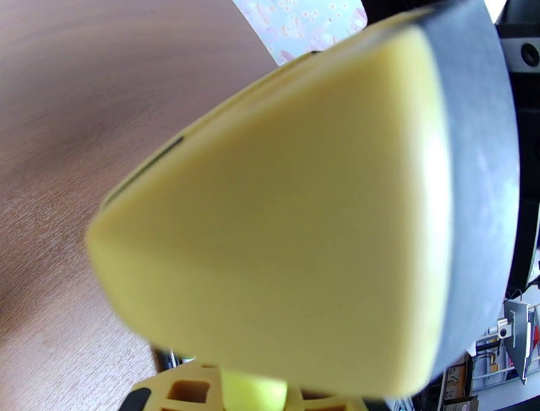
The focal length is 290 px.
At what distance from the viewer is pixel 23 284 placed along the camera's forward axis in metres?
0.131

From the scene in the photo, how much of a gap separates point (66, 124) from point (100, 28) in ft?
0.436

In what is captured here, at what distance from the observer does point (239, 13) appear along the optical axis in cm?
45.6

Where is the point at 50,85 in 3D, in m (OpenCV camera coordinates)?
(-0.174, -0.109, 0.170)

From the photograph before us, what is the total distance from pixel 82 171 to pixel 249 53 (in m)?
0.364

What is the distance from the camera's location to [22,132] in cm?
14.8

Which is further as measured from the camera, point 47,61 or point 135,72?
point 135,72

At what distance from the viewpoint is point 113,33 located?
22.8 centimetres

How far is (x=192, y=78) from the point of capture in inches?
12.06

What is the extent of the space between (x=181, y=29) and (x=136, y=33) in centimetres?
8.4

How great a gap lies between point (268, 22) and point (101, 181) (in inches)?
20.86

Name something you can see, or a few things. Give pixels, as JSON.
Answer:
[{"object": "pen", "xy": [253, 396]}]

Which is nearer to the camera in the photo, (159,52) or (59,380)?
(59,380)

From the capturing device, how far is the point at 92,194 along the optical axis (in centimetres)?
18.9

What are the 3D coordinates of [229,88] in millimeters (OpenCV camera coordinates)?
(-36, -169, 357)

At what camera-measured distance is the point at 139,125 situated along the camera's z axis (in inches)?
9.31

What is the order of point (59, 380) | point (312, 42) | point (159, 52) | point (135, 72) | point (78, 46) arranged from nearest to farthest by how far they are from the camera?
point (59, 380), point (78, 46), point (135, 72), point (159, 52), point (312, 42)

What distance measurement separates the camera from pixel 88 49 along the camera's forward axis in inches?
7.96
